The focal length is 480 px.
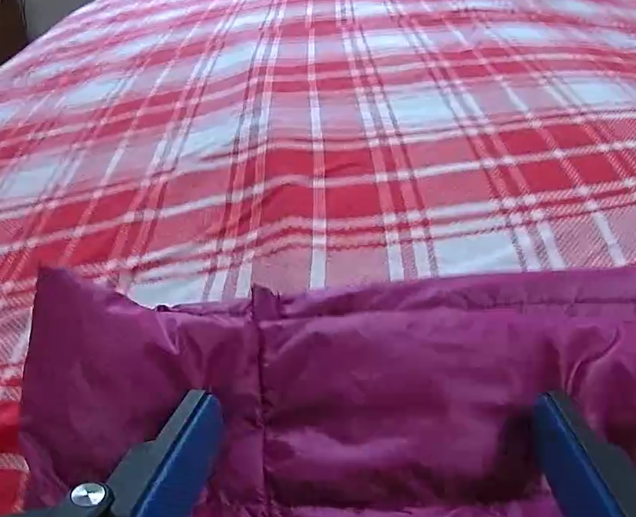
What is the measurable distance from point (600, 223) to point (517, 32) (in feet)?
1.126

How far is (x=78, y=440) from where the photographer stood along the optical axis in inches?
5.03

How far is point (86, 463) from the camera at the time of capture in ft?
0.412

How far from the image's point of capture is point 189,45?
1.774 ft

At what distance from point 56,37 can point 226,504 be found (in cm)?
96.5

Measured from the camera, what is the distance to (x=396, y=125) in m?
0.332

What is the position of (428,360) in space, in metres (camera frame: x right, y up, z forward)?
(0.031, -0.029, 0.133)

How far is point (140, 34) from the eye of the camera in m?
0.637

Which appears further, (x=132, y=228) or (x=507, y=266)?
(x=132, y=228)

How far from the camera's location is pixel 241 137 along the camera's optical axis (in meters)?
0.339

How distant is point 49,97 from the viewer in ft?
1.610

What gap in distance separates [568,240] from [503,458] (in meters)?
0.161

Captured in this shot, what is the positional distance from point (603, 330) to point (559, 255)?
10.7 cm

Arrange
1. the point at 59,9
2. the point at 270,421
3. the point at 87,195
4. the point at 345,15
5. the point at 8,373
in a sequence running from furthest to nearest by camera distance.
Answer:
the point at 59,9 → the point at 345,15 → the point at 87,195 → the point at 8,373 → the point at 270,421

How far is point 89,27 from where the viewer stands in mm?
759

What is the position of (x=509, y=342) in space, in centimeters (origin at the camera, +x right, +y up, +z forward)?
(5.6, -2.5, 13.3)

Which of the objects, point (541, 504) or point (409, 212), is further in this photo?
point (409, 212)

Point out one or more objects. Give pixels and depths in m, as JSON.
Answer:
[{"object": "red-and-white plaid sheet", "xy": [370, 120], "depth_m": 0.341}]
